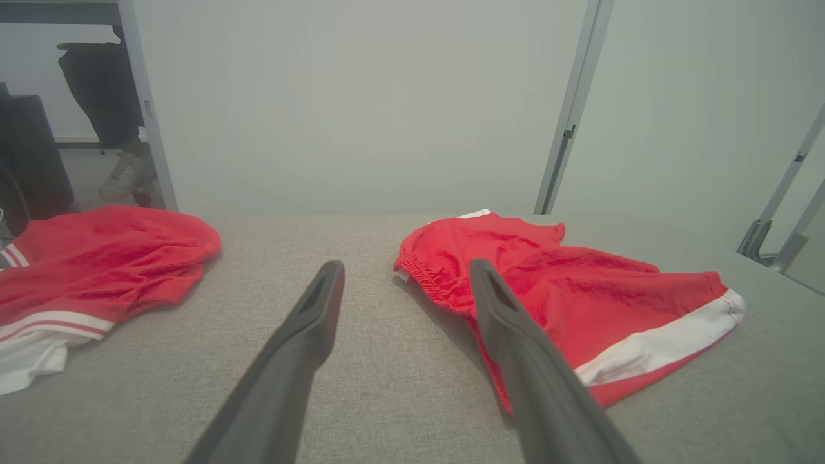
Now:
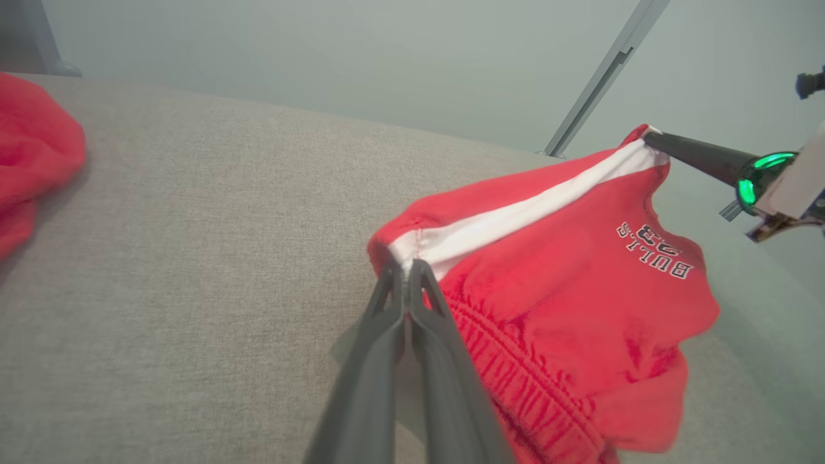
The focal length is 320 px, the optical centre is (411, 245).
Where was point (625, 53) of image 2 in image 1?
[570, 130]
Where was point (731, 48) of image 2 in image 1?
[662, 101]
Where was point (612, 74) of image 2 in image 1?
[566, 146]
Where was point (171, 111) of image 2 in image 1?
[257, 225]
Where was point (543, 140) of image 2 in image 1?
[529, 207]
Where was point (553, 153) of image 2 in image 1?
[542, 215]
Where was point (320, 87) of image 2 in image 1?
[346, 203]
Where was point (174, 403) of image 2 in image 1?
[267, 327]
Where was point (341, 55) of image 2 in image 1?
[358, 179]
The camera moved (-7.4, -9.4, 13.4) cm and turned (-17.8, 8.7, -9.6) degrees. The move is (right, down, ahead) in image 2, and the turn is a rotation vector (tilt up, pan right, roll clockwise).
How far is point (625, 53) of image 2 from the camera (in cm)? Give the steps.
Match in image 1: (570, 130)
Lens distortion: too large to triangulate
Estimated depth: about 63.2 cm
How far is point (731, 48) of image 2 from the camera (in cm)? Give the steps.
Match in image 1: (662, 101)
Lens distortion: too large to triangulate
Estimated depth: about 65.0 cm
